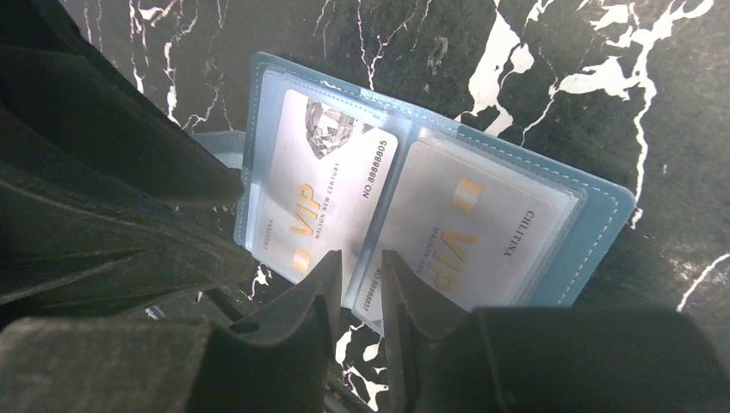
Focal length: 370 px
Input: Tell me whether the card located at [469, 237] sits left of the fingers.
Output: no
